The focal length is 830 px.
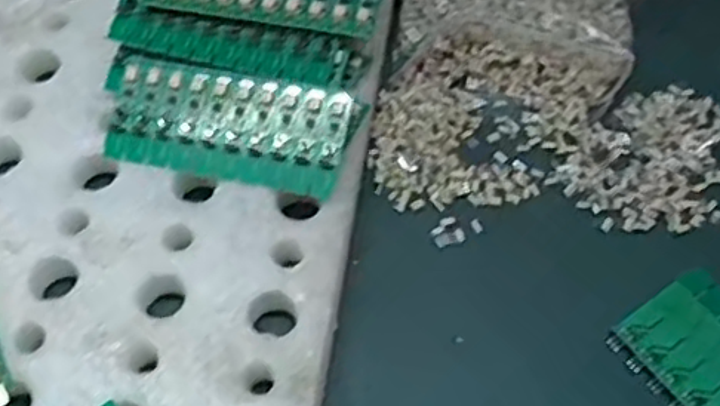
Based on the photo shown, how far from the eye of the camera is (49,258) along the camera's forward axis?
44.4 centimetres

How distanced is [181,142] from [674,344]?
0.288 metres

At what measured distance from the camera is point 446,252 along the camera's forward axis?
0.487 m

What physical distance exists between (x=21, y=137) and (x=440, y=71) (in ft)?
0.880

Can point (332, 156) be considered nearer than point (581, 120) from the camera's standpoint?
Yes

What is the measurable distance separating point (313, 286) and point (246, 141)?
0.094m

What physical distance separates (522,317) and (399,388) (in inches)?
3.13

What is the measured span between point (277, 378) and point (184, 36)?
211 millimetres

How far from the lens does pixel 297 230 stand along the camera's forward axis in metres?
0.452

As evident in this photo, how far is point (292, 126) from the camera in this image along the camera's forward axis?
46.9 centimetres

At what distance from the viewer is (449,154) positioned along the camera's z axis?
51.3cm

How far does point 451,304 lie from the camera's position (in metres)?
0.472

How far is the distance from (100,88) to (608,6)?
1.085 ft

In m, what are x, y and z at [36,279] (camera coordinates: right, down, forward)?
(-0.176, 0.041, 0.438)

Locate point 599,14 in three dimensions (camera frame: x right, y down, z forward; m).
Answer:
(0.151, -0.121, 0.541)

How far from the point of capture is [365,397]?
44.9 centimetres

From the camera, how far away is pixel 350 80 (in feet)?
1.617

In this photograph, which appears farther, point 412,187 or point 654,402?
point 412,187

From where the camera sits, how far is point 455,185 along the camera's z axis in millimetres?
503

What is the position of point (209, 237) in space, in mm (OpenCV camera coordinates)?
(-84, 19, 456)
